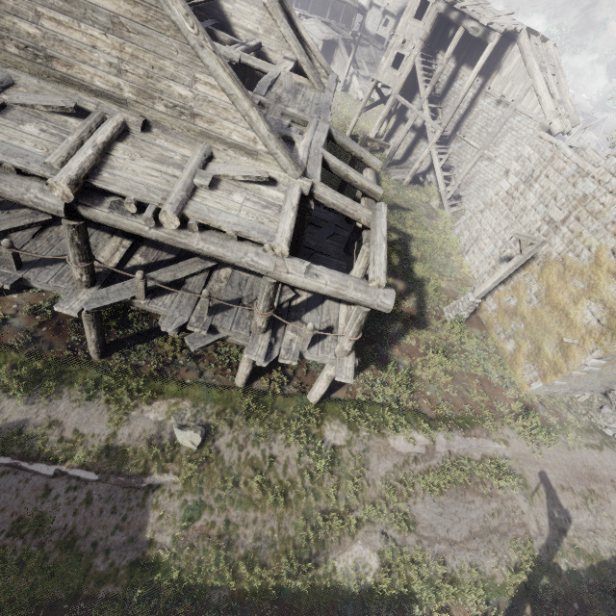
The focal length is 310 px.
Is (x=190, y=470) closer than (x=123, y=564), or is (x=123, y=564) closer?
(x=123, y=564)

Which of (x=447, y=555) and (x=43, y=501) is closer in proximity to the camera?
(x=43, y=501)

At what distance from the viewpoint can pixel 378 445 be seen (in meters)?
9.96

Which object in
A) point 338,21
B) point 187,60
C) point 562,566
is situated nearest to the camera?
point 187,60

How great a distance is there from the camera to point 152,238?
6418 mm

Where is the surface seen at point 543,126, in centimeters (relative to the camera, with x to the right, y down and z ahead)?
(1460, -1126, 1911)

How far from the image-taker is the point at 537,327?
42.7 ft

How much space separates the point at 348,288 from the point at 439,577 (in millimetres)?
8171

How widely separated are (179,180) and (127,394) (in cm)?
606

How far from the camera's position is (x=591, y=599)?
353 inches

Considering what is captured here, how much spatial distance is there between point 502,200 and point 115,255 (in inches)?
736

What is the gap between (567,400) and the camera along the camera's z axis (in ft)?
44.9

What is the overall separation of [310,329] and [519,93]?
22.5m

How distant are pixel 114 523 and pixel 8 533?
191 centimetres

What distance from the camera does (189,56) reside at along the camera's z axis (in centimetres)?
609

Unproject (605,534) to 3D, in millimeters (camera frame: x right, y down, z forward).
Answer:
(9853, 7497, 10188)

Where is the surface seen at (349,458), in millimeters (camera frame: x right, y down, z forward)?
(1283, 4616, 9438)

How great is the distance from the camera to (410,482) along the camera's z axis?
951 cm

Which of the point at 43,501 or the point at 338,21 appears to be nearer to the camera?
the point at 43,501

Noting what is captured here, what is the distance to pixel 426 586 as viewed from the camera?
805cm

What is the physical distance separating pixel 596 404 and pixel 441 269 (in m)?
9.40

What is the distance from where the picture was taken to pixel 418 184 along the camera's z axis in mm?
25469

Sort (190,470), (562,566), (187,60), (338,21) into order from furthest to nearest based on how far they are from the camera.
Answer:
(338,21) → (562,566) → (190,470) → (187,60)
